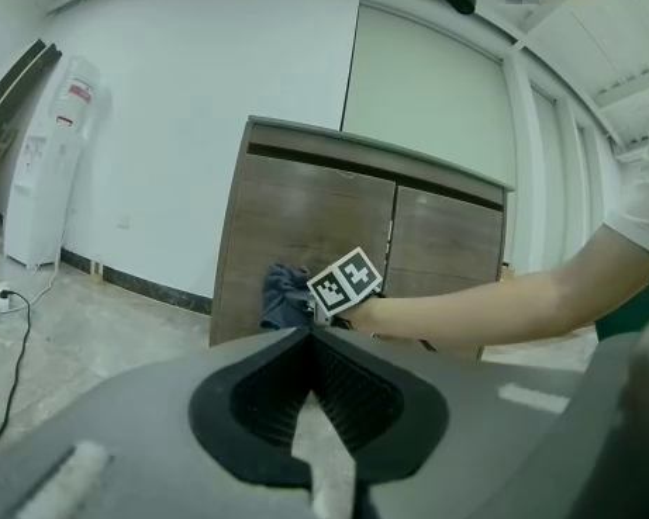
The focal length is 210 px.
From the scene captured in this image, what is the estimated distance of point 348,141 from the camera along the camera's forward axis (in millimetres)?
444

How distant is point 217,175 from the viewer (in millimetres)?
879

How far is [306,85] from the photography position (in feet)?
2.883

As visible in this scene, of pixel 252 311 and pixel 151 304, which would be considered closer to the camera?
pixel 252 311

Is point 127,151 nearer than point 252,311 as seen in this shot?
No

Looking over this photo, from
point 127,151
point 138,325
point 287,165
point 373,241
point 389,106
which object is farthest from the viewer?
point 389,106

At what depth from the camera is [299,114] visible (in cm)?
89.9

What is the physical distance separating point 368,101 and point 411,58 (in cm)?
61.3

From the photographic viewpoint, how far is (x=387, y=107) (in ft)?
3.744

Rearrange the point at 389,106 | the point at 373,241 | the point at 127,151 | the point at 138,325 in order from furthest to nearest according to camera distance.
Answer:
the point at 389,106 > the point at 127,151 > the point at 138,325 > the point at 373,241

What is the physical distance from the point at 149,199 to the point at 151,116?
0.481 metres

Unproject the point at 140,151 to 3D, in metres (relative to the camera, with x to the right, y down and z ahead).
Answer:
(-0.976, -0.544, 0.782)

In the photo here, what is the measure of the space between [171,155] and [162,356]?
922 mm

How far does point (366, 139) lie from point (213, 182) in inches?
30.64

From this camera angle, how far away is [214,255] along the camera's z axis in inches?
36.66

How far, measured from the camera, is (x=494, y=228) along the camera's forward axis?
52.6 cm

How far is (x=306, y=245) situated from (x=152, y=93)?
1.302 m

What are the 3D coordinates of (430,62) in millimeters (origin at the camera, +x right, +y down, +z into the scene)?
(865, -1463, 1125)

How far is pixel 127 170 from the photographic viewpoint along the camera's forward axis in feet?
2.572

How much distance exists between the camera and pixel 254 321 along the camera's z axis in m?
0.462

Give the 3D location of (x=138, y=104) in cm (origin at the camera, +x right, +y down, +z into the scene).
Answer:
(-104.9, -84.3, 72.8)

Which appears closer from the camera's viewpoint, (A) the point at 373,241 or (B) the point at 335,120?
(A) the point at 373,241

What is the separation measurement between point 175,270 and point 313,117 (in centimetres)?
104.6
